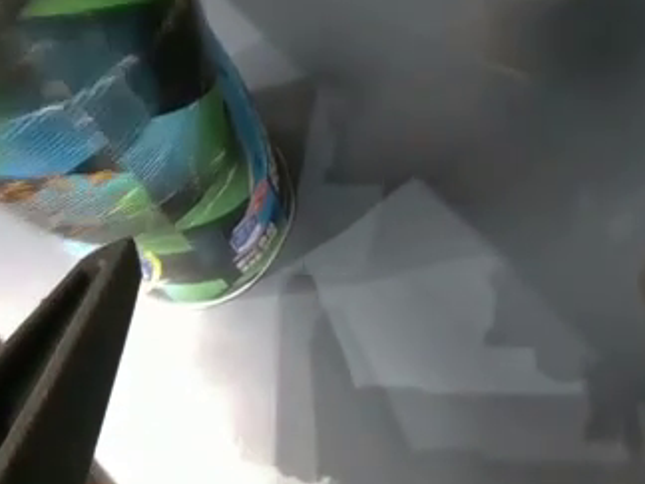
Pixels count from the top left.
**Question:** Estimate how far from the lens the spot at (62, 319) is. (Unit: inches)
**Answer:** About 3.9 in.

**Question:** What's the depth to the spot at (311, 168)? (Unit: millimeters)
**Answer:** About 240 mm.

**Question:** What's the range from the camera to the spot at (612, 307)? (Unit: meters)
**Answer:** About 0.218 m.

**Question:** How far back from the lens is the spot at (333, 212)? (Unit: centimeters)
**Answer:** About 23.6 cm.

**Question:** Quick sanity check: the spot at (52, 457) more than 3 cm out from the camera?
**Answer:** Yes.

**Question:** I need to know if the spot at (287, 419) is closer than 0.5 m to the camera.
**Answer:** Yes.

